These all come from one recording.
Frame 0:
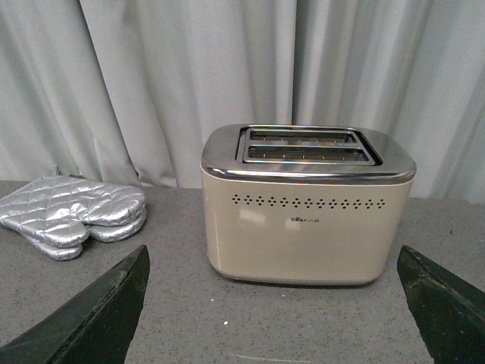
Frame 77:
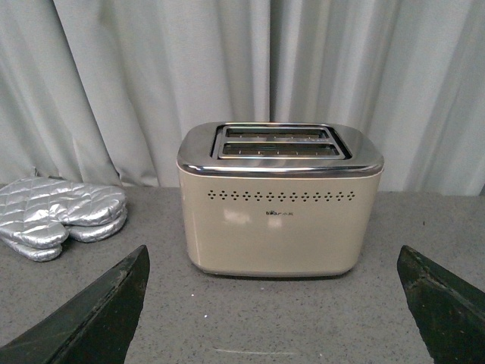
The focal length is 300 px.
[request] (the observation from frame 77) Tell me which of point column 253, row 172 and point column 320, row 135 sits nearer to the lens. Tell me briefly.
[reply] Going with point column 253, row 172.
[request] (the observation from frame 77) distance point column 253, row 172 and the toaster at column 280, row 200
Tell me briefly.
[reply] My estimate is 48 millimeters.
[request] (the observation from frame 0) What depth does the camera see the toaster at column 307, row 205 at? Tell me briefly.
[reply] I'd say 336 millimeters.
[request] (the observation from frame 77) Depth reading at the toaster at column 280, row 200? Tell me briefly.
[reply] Around 348 millimeters.
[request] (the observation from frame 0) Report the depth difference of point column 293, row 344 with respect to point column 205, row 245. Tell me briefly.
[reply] That's about -142 millimeters.
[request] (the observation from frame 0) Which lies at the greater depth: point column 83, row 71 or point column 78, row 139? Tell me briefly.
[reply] Looks like point column 78, row 139.
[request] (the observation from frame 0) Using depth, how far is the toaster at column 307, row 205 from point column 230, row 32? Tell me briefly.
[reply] 311 millimeters
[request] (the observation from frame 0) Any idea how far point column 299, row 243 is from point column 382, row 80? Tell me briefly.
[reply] Roughly 326 millimeters in a straight line.
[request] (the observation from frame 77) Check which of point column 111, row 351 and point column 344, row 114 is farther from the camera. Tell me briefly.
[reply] Point column 344, row 114 is more distant.
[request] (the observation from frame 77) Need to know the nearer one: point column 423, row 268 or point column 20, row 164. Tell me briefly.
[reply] Pretty sure it's point column 423, row 268.
